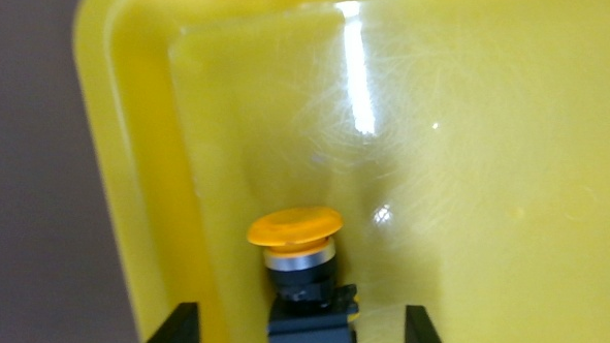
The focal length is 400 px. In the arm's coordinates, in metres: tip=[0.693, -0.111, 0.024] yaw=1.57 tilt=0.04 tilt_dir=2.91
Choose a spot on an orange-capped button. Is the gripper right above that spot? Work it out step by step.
Orange-capped button: at (305, 313)
Where the gripper would land: (305, 319)
Gap right in the picture ≈ -0.001 m
Gap up in the picture ≈ 0.003 m
Picture right, in the arm's axes = (cos(yaw), sin(yaw)) = (cos(1.57), sin(1.57)) = (0.001, 1.000)
Picture up, in the arm's axes = (-sin(yaw), cos(yaw)) = (-1.000, 0.001)
Move = gap right * picture right + gap up * picture up = -0.001 * (0.001, 1.000) + 0.003 * (-1.000, 0.001) = (-0.003, -0.001) m
New position = tip + move = (0.693, -0.111) + (-0.003, -0.001) = (0.690, -0.112) m
Length of the move = sqrt((-0.003)^2 + (-0.001)^2) = 0.003 m
Lined up (within 0.02 m)? 0.003 < 0.02, so yes
